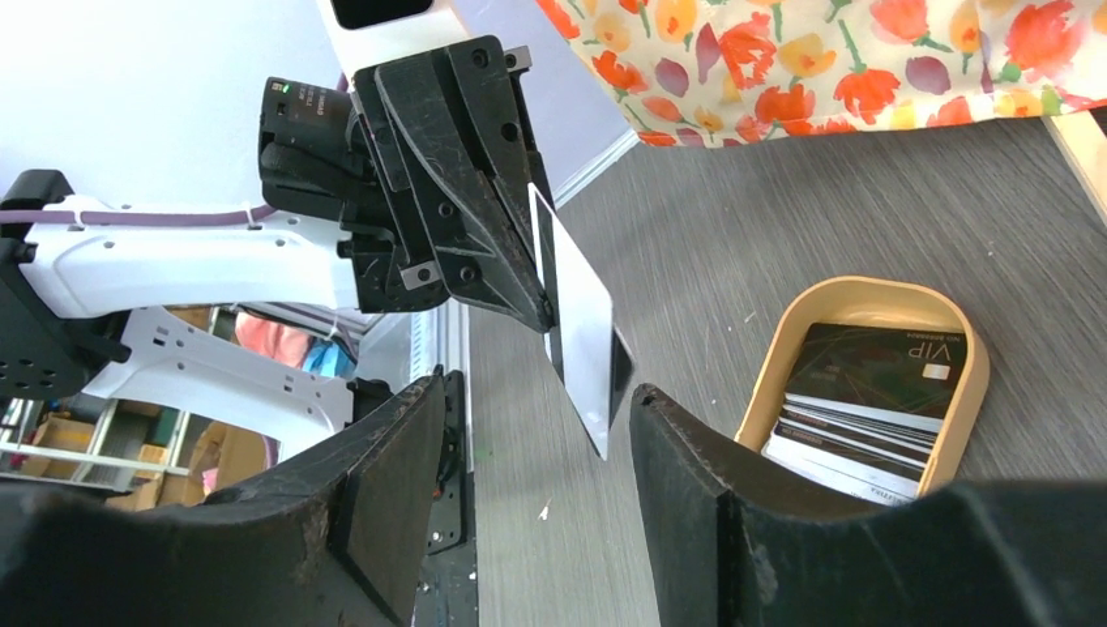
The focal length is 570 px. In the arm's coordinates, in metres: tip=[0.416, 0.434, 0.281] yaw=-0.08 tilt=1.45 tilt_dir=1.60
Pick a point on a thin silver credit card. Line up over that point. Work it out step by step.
Thin silver credit card: pixel (586, 346)
Going straight down, the gripper lands at: (605, 418)
Gap right in the image: about 0.004 m
Gap up in the image: about 0.018 m
Image right, in the arm's axes = (cos(yaw), sin(yaw)) = (cos(-0.08), sin(-0.08)) = (0.997, -0.080)
Image up, in the arm's axes = (-sin(yaw), cos(yaw)) = (0.080, 0.997)
Move = gap right * image right + gap up * image up = 0.004 * (0.997, -0.080) + 0.018 * (0.080, 0.997) = (0.005, 0.018) m
New position = tip + move = (0.416, 0.434) + (0.005, 0.018) = (0.421, 0.452) m
Length of the move = sqrt(0.005^2 + 0.018^2) = 0.019 m
Already lined up (within 0.02 m)? 0.019 < 0.02, so yes
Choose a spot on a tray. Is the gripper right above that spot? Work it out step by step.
Tray: pixel (863, 301)
Going straight down, the gripper lands at: (605, 418)
Gap right in the image: about 0.041 m
Gap up in the image: about 0.118 m
Image right, in the arm's axes = (cos(yaw), sin(yaw)) = (cos(-0.08), sin(-0.08)) = (0.997, -0.080)
Image up, in the arm's axes = (-sin(yaw), cos(yaw)) = (0.080, 0.997)
Move = gap right * image right + gap up * image up = 0.041 * (0.997, -0.080) + 0.118 * (0.080, 0.997) = (0.050, 0.114) m
New position = tip + move = (0.416, 0.434) + (0.050, 0.114) = (0.466, 0.548) m
Length of the move = sqrt(0.050^2 + 0.114^2) = 0.124 m
Lined up (within 0.02 m)? 0.124 >= 0.02, so no
